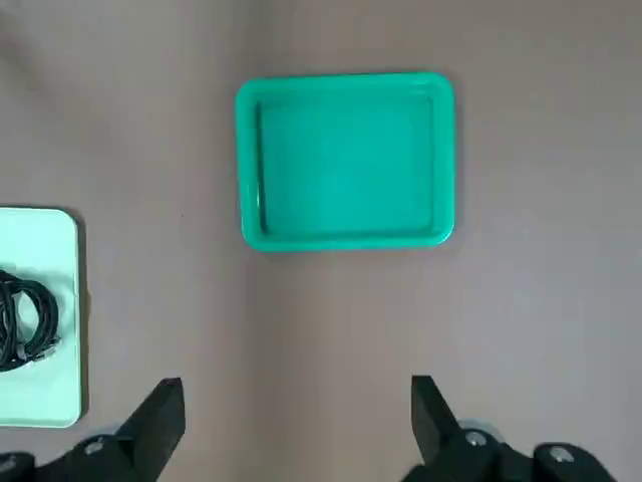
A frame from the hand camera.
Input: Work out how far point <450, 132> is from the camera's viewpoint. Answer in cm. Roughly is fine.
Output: 59 cm
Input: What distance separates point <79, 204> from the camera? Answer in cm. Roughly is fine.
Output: 64 cm
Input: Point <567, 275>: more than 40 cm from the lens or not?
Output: Yes
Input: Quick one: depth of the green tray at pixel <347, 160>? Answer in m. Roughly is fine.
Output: 0.62 m
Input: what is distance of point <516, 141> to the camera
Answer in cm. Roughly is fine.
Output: 61 cm
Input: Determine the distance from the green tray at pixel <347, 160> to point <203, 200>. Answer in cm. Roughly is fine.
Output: 24 cm
